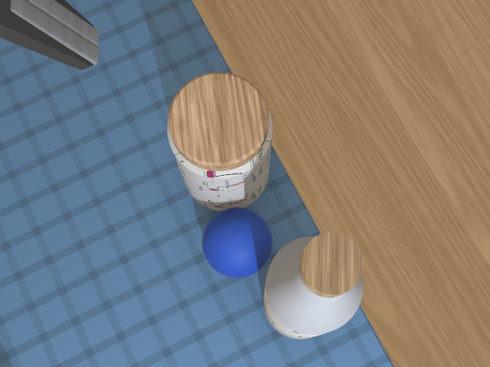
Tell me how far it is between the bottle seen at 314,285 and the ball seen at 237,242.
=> 186mm
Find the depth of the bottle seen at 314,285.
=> 304mm
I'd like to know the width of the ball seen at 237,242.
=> 54mm
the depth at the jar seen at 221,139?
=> 428mm
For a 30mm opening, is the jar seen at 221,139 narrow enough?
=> nope
